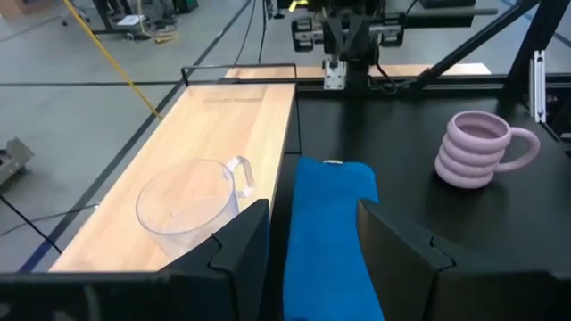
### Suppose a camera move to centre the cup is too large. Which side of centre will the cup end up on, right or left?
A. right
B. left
A

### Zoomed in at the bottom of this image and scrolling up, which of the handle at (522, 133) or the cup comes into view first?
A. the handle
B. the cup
B

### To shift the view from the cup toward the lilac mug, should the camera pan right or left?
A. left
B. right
B

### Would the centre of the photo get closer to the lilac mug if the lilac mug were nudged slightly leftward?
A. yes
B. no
A

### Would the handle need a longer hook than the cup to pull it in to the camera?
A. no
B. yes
B

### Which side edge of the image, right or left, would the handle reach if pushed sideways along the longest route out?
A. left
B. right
A

